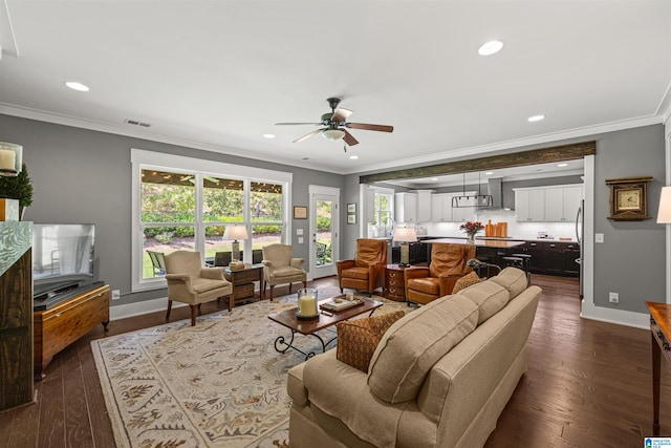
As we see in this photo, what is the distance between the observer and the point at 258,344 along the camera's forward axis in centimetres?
318

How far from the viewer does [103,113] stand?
3.53 metres

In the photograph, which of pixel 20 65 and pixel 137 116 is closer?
pixel 20 65

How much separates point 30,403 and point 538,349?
4.47m

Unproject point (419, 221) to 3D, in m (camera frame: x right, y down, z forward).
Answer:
(2.84, -0.07, 9.91)

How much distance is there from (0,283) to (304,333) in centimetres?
222

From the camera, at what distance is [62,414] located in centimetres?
205

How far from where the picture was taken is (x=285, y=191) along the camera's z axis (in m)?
6.21

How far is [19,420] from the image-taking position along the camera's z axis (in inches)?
79.1

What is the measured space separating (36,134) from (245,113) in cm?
246

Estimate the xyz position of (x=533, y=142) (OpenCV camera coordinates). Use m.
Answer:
(3.02, -1.25, 4.51)

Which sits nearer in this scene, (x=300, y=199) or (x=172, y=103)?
(x=172, y=103)

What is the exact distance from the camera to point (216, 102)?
3.23 meters

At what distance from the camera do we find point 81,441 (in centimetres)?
181

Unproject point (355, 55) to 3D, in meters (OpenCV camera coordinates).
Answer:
(0.16, -1.31, 2.29)

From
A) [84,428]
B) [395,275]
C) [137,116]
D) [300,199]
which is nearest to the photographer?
[84,428]

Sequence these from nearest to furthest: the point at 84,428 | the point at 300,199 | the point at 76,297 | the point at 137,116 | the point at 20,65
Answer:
the point at 84,428 → the point at 20,65 → the point at 76,297 → the point at 137,116 → the point at 300,199

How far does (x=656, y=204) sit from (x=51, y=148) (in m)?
7.38

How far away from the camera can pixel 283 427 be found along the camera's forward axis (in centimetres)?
195

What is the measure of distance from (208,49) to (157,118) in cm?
194

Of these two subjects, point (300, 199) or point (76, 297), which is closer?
point (76, 297)

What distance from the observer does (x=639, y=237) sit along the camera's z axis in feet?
12.2

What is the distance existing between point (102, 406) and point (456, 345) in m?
2.51
